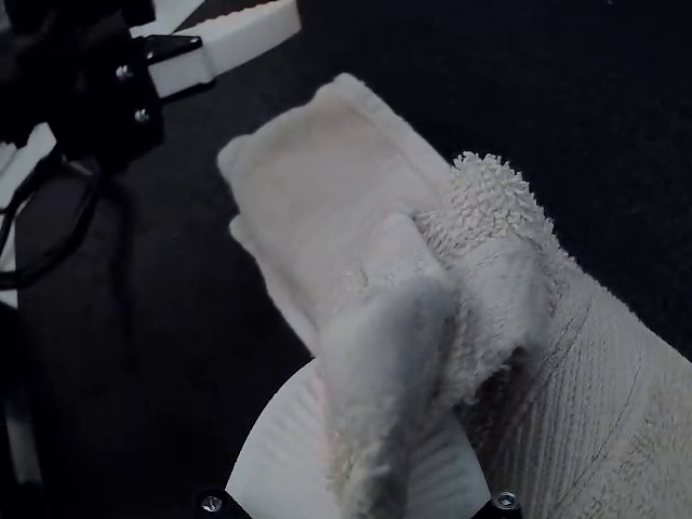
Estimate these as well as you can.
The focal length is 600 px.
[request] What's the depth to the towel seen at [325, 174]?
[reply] That's 22.8 cm.
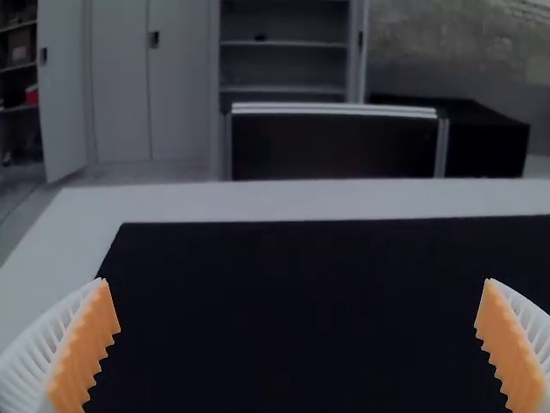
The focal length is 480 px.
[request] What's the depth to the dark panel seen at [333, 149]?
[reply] That's 165.1 cm.
